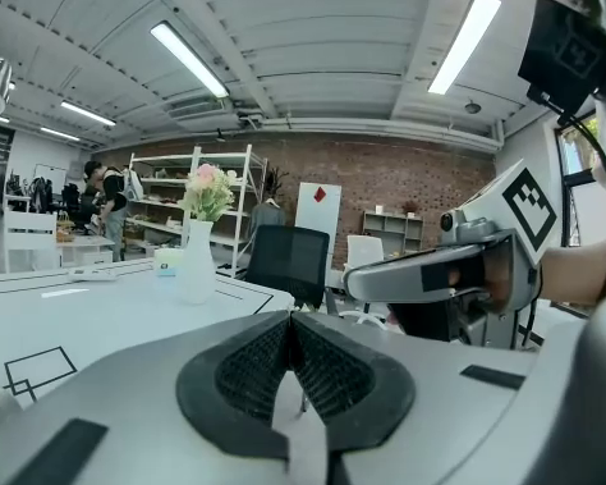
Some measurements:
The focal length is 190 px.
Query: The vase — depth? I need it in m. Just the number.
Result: 0.40
